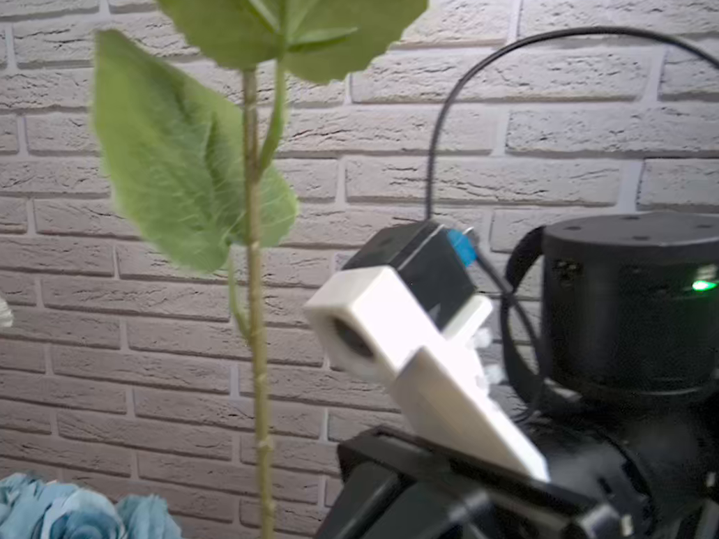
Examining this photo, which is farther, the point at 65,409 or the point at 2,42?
the point at 65,409

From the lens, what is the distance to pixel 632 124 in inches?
21.54

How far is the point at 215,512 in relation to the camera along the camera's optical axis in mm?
618

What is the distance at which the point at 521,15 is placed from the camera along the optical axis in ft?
1.689

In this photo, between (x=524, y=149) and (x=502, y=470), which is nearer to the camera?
(x=502, y=470)

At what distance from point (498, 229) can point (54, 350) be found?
0.569 meters

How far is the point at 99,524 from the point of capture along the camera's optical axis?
0.496ft

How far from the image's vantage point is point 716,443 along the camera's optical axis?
23.9cm

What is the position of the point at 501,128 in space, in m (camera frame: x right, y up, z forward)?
(0.131, 0.130, 0.537)

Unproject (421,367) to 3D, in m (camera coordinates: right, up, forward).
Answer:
(0.018, -0.031, 0.168)

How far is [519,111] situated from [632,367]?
0.376 m

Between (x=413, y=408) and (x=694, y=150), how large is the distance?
1.609ft

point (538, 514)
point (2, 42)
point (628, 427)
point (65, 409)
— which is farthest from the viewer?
point (65, 409)

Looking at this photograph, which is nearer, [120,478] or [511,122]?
[511,122]

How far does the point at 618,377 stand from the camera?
21.0 centimetres

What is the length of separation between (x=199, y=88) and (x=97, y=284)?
521 millimetres

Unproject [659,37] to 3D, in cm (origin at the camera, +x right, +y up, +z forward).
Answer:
(25.5, 19.5, 53.0)

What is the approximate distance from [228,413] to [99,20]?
46.7 cm

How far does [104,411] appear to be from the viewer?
580mm

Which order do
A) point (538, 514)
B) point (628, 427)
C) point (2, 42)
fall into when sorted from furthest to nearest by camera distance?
point (2, 42) → point (628, 427) → point (538, 514)

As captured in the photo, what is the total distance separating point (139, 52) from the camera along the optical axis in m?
0.106

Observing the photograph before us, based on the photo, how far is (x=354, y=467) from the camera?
7.94 inches

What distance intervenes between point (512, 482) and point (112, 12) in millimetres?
551
